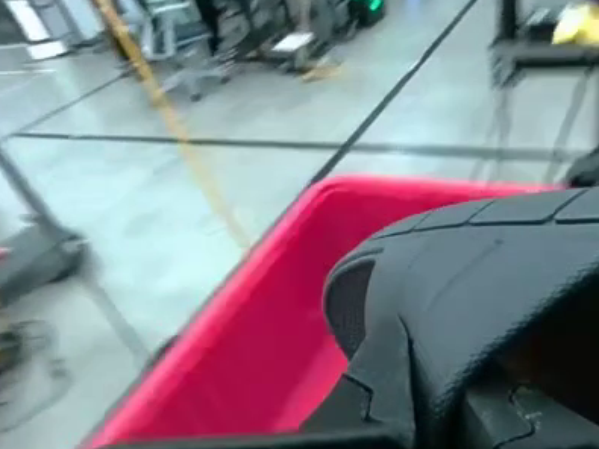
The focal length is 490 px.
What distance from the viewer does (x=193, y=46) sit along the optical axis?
517.1cm

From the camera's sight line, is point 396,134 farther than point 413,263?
Yes

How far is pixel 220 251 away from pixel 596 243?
103.29 inches

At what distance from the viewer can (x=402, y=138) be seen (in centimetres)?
314.5

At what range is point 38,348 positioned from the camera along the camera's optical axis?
2429 mm

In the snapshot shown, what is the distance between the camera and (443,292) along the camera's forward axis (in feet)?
0.313

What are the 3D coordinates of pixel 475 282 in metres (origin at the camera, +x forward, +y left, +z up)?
(0.090, -0.034, -0.011)

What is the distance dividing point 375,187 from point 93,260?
259.9 centimetres

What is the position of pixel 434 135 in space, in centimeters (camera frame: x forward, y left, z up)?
(306.8, -86.2, 56.6)

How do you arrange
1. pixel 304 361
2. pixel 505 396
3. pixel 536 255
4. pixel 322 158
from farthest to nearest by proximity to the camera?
pixel 322 158 → pixel 304 361 → pixel 536 255 → pixel 505 396

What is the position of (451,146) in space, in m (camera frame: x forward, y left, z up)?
(2.907, -0.922, 0.476)

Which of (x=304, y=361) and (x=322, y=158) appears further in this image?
(x=322, y=158)

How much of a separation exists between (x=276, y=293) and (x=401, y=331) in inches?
21.08

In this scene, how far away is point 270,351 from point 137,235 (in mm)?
2579

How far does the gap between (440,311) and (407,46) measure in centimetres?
488.7

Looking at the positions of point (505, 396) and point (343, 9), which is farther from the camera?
point (343, 9)

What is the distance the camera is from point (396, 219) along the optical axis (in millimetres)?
667

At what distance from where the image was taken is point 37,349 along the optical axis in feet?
7.939

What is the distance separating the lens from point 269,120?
395.5 cm

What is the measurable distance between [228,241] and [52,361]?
96.4 centimetres

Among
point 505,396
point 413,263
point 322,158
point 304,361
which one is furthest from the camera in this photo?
point 322,158

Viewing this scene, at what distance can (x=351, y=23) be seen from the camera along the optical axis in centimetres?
525.8

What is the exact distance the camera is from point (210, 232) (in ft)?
9.342
